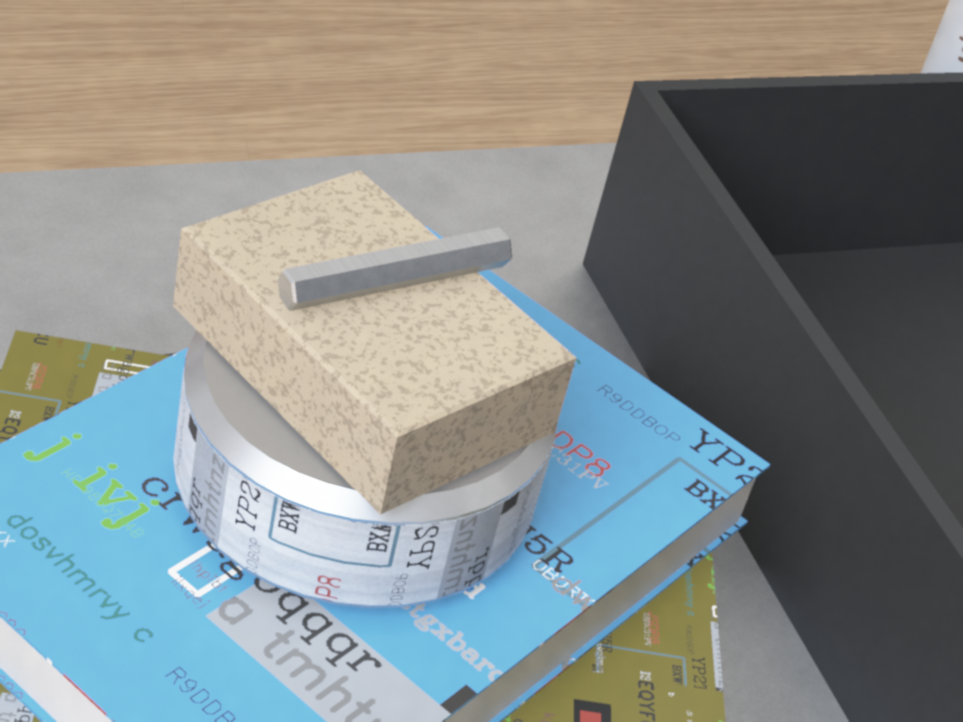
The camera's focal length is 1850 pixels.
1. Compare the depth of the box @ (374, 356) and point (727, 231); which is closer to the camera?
That's the box @ (374, 356).
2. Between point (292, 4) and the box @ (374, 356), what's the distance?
roughly 203.4 cm
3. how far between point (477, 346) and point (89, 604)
Approximately 9.9 cm.
